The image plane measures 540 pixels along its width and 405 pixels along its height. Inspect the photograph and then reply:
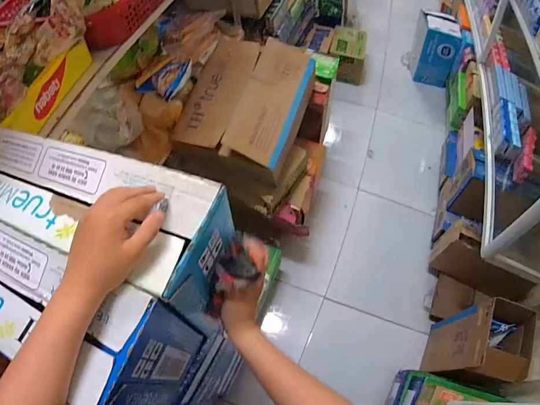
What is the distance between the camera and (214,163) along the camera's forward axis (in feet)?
3.585

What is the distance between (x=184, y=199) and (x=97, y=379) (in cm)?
19.8

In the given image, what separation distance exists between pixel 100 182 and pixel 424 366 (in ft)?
4.066

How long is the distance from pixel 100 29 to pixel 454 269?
4.077 feet

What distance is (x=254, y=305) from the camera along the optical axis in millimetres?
428

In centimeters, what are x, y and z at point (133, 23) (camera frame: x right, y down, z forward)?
(-27.7, -40.6, 67.5)

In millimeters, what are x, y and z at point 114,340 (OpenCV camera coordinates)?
(-140, 128, 288)

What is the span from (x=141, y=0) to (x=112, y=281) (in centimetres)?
65.3

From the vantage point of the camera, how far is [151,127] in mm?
967

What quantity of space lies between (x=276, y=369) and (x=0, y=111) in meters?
0.591

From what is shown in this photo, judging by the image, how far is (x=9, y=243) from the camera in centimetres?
33.0

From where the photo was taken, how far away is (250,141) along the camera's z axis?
3.082 feet

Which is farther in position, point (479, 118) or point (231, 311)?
point (479, 118)

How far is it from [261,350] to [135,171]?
265 millimetres

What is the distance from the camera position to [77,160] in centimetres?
38.5

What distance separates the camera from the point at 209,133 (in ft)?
3.150

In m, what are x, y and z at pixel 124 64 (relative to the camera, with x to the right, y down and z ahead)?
(-0.423, -0.435, 0.971)

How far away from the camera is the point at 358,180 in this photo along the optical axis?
59.63 inches

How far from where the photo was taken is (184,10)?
3.876ft
